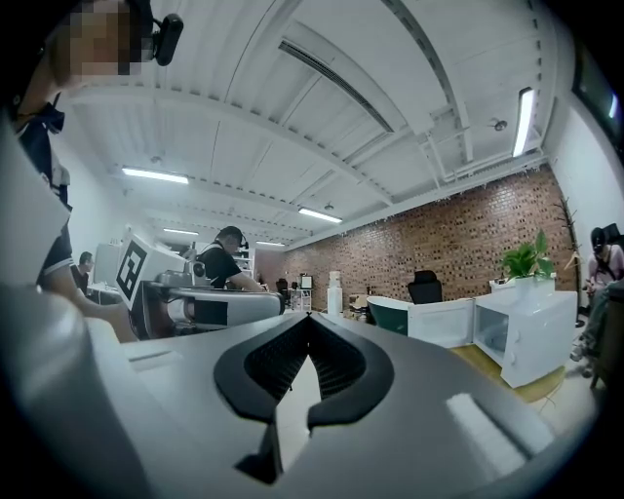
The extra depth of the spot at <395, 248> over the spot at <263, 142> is 1.24 m.
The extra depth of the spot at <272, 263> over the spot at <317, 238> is 1.37 m.
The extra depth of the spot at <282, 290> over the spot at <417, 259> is 2.88 m.
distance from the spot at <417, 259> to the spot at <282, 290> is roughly 4.59 m
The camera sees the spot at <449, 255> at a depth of 2.07 m.
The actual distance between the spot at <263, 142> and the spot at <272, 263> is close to 5.53 m.
